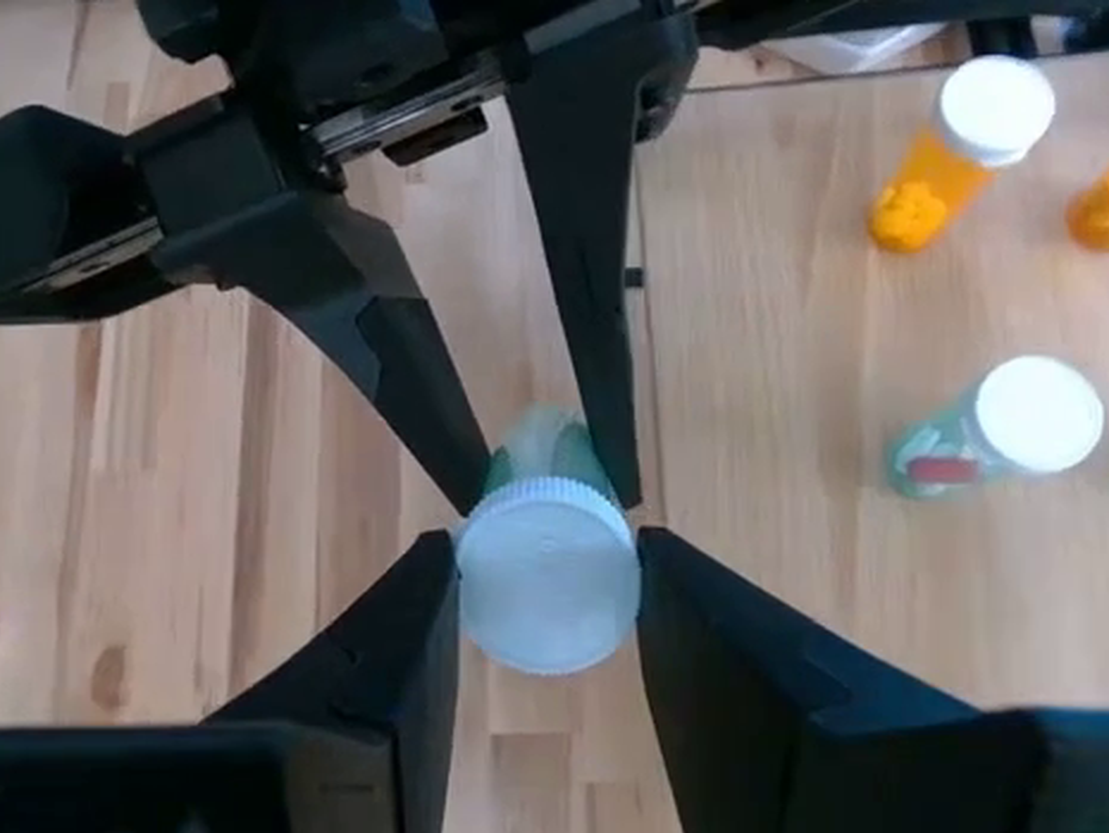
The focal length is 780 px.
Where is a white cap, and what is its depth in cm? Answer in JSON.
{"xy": [542, 574], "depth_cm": 10.3}
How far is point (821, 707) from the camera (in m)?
0.060
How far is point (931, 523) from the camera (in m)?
0.229
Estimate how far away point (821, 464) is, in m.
0.237
